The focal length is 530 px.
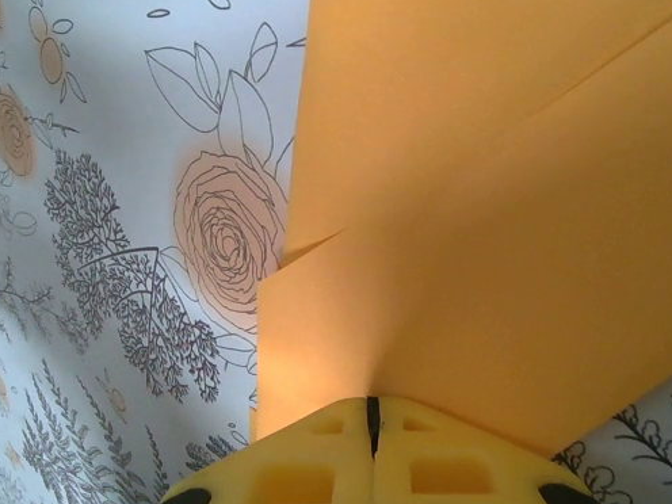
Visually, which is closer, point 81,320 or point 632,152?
point 632,152

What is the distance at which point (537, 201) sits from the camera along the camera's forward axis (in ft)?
0.22

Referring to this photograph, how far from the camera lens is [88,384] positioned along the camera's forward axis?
0.609 feet

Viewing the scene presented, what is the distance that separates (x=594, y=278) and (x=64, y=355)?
0.18 meters

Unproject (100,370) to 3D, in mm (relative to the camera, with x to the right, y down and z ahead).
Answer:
(-75, 38, 176)

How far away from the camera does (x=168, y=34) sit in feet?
0.35

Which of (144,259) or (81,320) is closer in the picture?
(144,259)

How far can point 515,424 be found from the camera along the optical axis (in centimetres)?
7.9

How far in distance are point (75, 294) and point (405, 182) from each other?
0.13 m

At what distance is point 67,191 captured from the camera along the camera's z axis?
15.6cm

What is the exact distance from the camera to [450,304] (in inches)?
3.18

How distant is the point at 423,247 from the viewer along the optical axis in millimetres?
81

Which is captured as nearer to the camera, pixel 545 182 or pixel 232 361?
pixel 545 182

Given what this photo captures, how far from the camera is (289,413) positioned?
0.371ft

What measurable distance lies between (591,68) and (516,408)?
0.05 metres

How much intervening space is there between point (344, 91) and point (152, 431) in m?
0.13

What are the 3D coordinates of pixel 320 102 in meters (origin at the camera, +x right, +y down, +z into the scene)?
(-0.002, -0.024, 0.085)

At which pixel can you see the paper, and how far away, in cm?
(512, 170), 6.8 cm
